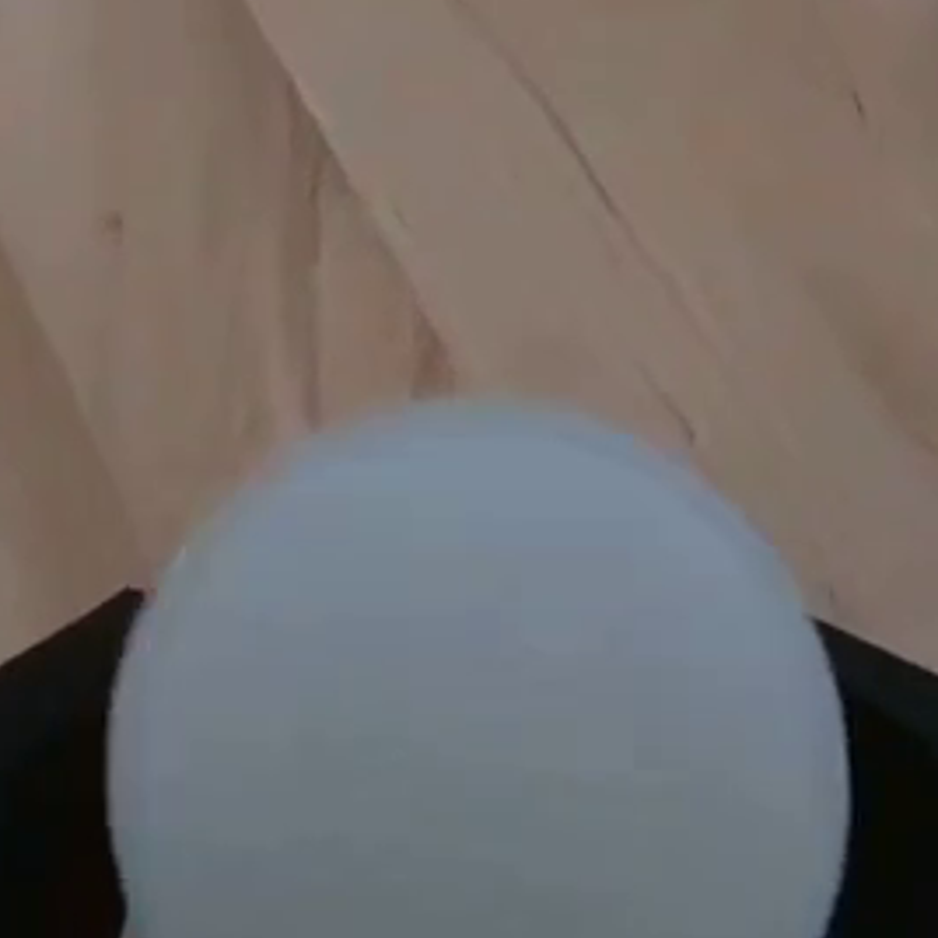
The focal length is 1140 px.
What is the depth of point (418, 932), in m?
0.065
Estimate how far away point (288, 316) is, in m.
0.155
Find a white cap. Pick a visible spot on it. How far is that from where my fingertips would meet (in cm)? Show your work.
Where the fingertips would meet: at (466, 657), depth ~ 11.0 cm
White cap: at (481, 803), depth ~ 6.6 cm
Forward = object depth - fingertip depth = 6.6 - 11.0 = -4.4 cm
Right of the fingertips ~ -0.3 cm
Down from the fingertips ~ 0.1 cm
Straight-line distance = sqrt(forward**2 + right**2 + down**2) = sqrt((-4.4)**2 + (-0.3)**2 + 0.1**2) = 4.4 cm
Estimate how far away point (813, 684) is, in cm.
6.8
